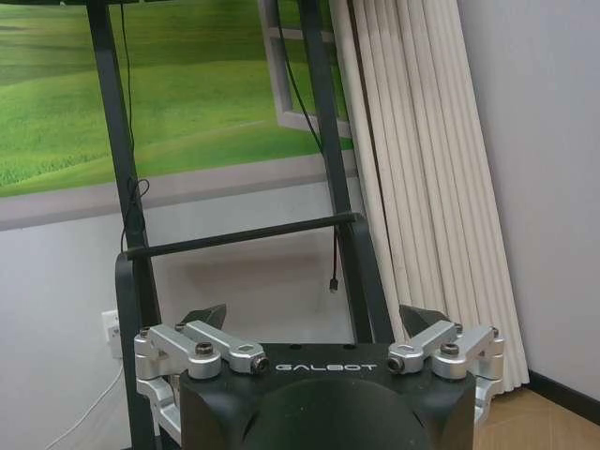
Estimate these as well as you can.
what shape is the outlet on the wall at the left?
it's roughly rectangular.

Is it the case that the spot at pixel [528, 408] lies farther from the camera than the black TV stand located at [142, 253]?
Yes.

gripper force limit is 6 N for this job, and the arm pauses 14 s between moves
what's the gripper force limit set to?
6 N

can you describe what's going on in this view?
a gripper with silver linkages and black fingertips is at the bottom of the view, facing a tall black metal frame with cables hanging off it. behind that is a wall with a picture of green grassy fields, and a cream curtain hangs to the right. a bit of wood-look floor shows in the bottom right corner.

